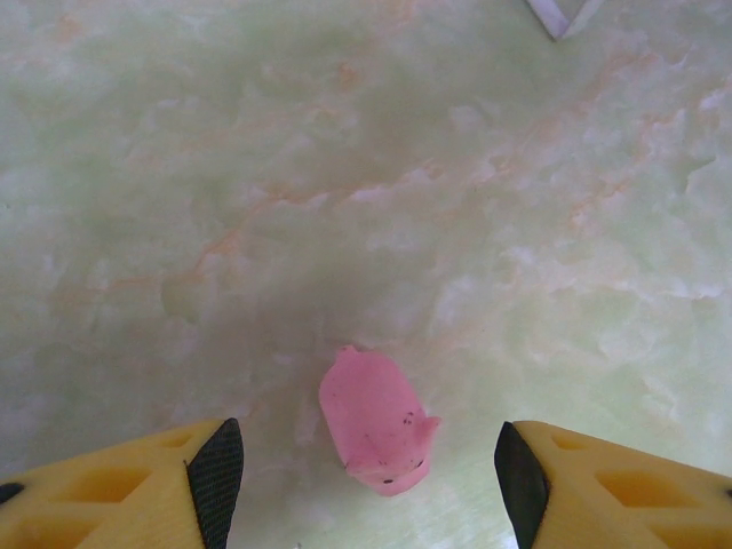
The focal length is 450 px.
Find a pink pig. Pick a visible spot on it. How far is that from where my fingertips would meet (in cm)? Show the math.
Where the fingertips would meet: at (371, 414), depth ~ 9.5 cm
Pink pig: at (376, 422), depth ~ 13.7 cm
Forward = object depth - fingertip depth = 13.7 - 9.5 = 4.2 cm
Right of the fingertips ~ 0.2 cm
Down from the fingertips ~ 1.6 cm
Total distance = sqrt(forward**2 + right**2 + down**2) = sqrt(4.2**2 + 0.2**2 + 1.6**2) = 4.5 cm
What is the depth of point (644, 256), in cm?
19.0
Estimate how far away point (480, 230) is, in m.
0.19
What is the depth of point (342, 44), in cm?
20.5
